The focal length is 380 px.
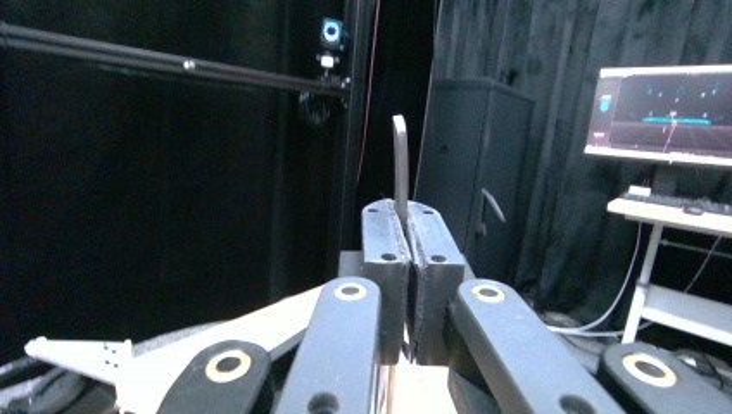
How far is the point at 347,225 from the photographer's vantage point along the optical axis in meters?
1.639

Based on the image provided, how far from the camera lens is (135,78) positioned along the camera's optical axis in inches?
41.21

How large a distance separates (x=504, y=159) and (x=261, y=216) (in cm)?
110.2

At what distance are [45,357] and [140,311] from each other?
106.6cm

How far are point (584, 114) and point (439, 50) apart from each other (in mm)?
940

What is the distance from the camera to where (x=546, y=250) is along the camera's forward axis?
196.4 cm

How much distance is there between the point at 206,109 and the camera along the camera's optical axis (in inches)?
47.21

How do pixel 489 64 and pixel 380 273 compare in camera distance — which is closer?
pixel 380 273

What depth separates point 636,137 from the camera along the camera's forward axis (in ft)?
4.894

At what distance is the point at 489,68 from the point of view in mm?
2112

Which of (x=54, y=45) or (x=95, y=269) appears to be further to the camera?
(x=95, y=269)

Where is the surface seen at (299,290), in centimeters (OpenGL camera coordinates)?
(-28.6, -36.5, -163.2)

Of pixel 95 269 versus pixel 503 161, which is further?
pixel 503 161

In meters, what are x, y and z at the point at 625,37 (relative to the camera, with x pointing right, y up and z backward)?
(1.176, 0.767, -1.680)

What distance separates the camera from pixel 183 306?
1.282 meters

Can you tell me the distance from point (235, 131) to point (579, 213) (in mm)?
1628

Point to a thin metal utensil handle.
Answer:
(399,163)

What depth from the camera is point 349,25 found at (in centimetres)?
143.9
